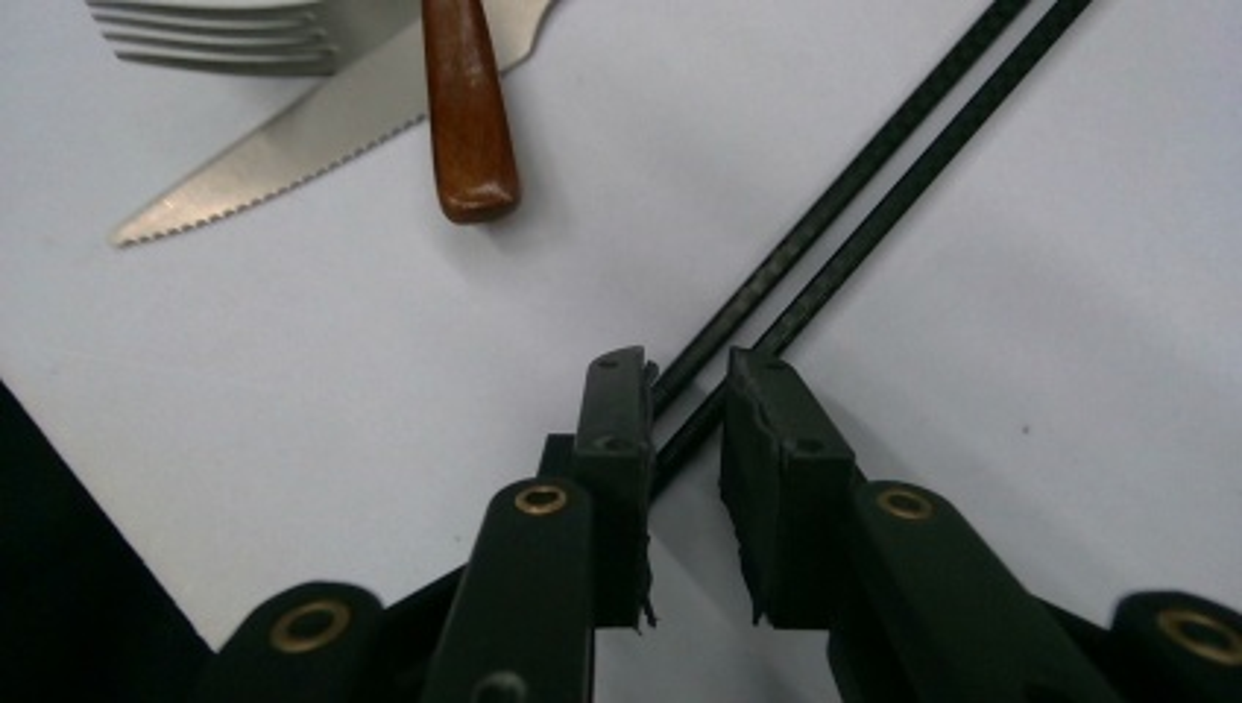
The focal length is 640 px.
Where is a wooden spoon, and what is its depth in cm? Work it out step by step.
Location: (467, 101)
Opposite edges: (431, 114), (501, 104)
Apparent size = sqrt((501 - 431)^2 + (114 - 104)^2) = 71 px
True size ≈ 1.4 cm
Depth = focal length * true size / apparent size = 640 * 1.4 / 71 = 12.6 cm
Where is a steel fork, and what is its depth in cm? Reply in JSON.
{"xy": [221, 39], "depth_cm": 13.5}
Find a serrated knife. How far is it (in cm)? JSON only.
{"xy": [276, 162], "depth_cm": 13.8}
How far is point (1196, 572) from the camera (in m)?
0.10
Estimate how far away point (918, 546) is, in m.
0.06
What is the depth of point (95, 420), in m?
0.12
